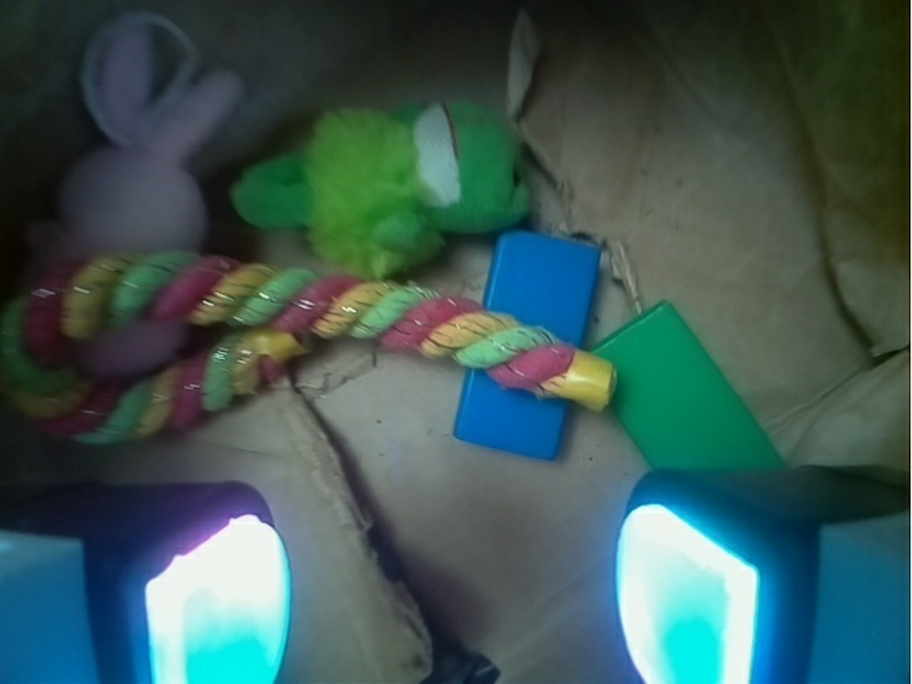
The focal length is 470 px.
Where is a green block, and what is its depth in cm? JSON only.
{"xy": [676, 405], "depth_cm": 12.7}
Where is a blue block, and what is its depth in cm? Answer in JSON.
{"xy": [543, 277], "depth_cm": 13.8}
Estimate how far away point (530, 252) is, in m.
0.138
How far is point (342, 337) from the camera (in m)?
0.154
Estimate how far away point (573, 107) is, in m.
0.150
